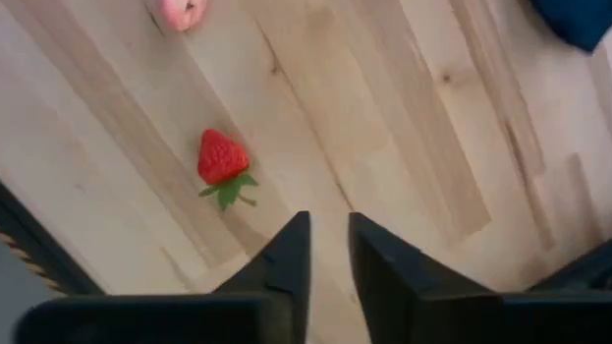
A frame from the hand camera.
measured depth of the spot at (35, 97) (centimetres) = 19
proximity winner the spot at (300, 11) vs the spot at (354, 176) = spot at (300, 11)
the spot at (101, 291) range from camera (centimetres) = 22
the spot at (122, 157) observed depth (centimetres) = 21
